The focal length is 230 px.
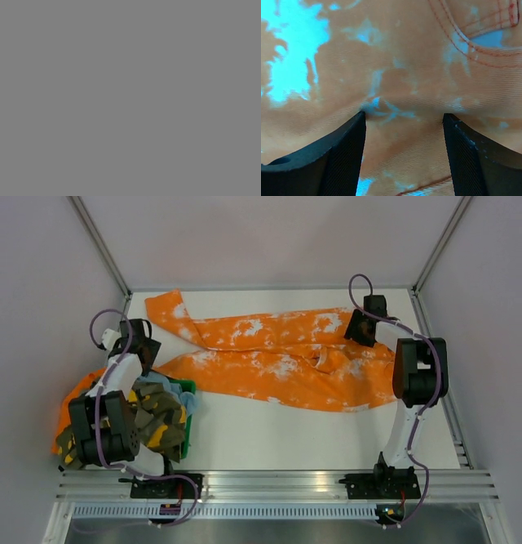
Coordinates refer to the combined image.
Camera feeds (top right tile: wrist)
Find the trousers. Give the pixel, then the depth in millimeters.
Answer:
(396, 33), 134 millimeters

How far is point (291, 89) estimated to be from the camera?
16.1 centimetres

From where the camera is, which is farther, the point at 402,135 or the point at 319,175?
the point at 402,135

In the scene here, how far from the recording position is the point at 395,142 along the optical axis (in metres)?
0.16

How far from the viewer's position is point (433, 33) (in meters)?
0.13

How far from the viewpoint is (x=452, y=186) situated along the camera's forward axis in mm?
153

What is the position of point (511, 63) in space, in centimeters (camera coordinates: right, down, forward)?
(6.7, -1.9, 12.2)

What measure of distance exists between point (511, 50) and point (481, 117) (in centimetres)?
4.3

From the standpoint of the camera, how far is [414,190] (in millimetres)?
165

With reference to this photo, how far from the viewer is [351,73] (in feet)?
0.48

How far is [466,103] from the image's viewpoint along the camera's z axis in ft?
0.44

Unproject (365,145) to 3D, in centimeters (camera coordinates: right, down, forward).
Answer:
(-1.8, 3.3, 16.2)

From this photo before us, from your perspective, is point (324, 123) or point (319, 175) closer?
point (319, 175)

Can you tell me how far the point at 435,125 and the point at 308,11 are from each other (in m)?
0.11

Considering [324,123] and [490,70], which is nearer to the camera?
[490,70]

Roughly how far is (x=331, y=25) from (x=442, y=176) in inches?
4.81

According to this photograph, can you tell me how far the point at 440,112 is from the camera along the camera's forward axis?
0.14 metres
